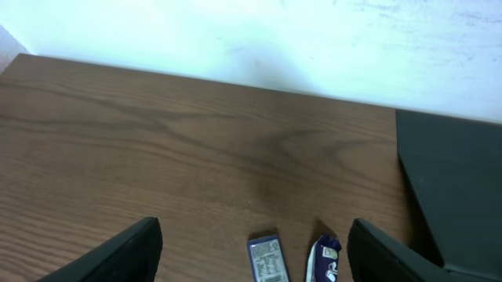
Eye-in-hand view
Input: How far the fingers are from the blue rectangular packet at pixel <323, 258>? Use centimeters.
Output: Approximately 23.6 cm
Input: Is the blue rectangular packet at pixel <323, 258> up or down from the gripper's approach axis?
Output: Down
